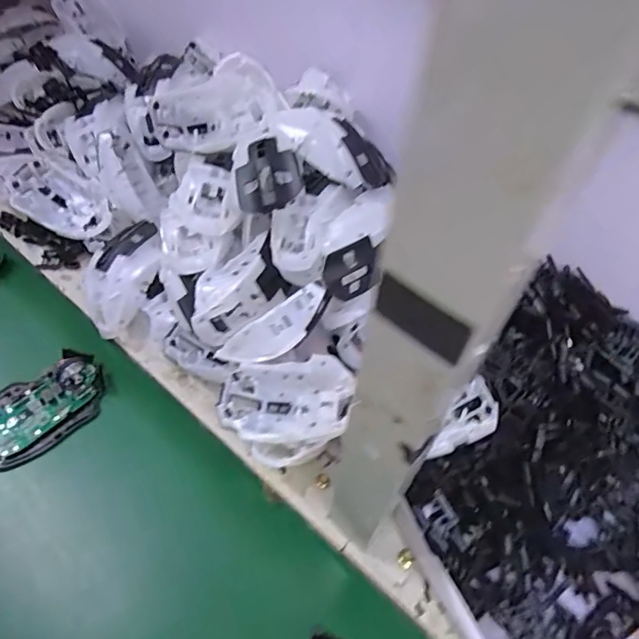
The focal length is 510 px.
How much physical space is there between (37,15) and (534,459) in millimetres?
836

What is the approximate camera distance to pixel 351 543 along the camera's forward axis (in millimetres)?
396

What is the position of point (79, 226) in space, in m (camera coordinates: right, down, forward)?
(-0.247, -0.096, 0.520)

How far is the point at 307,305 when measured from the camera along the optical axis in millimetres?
409

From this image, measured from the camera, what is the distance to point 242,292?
420 millimetres

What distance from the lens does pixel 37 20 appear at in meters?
0.703

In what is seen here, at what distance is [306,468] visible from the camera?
0.421 metres

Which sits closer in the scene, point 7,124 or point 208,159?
point 208,159

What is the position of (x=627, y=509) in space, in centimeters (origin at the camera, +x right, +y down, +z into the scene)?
(24.7, 15.2, 41.7)

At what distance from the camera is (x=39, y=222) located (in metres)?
0.520

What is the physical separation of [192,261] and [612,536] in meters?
0.403

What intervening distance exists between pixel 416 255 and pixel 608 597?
0.367 meters

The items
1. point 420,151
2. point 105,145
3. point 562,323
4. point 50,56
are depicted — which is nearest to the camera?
point 420,151

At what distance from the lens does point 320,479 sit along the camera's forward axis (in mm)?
416

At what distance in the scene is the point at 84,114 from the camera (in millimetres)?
531

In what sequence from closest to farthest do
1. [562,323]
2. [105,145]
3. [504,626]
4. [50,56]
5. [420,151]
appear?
[420,151] < [504,626] < [562,323] < [105,145] < [50,56]

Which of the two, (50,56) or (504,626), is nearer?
(504,626)

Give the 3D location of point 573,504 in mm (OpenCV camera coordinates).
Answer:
(199, 145, 408)

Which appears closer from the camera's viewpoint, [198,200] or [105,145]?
[198,200]

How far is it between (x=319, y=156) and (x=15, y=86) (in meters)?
0.437

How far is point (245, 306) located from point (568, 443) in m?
0.286

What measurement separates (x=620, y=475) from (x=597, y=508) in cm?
3.6

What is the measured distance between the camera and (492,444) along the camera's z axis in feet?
1.392
